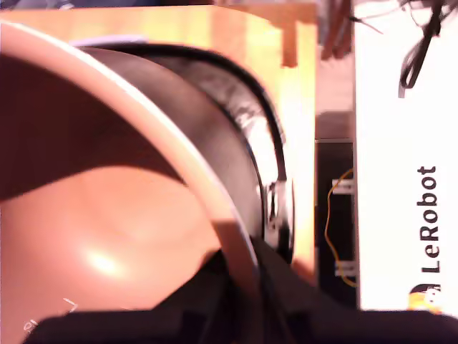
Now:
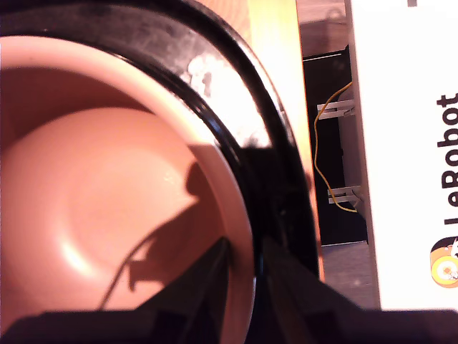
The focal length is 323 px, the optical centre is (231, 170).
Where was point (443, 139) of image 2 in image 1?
[421, 200]
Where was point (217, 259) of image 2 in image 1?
on the gripper
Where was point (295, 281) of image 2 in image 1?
on the gripper
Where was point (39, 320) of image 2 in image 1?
on the gripper
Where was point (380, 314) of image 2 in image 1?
on the gripper
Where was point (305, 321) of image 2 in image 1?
on the gripper
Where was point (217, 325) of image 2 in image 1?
on the gripper
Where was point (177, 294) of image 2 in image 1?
on the gripper
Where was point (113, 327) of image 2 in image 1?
on the gripper
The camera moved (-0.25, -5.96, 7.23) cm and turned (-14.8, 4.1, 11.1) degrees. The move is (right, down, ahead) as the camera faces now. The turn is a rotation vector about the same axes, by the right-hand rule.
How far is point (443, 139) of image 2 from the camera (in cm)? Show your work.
Same point in image 1: (421, 200)
Lens distortion: small
Corrected for the turn = (421, 200) rotated by (14.8, -4.1, -11.1) degrees = (389, 82)
Disparity in y = 82 − 139 = -57 px
Pixels from centre = 82 − 170 = -88 px
Depth = (focal length × move down − pixels from centre × move ahead) / disparity = (323 × (-5.96) − (-88) × 7.23) / (-57) = (-1925.08 − (-636.24)) / (-57) = -1288.84 / (-57) = 22.6 cm
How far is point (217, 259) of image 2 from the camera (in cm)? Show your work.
Same point in image 1: it moves with the camera, so can't triangulate
Depth ≈ 10.9 cm
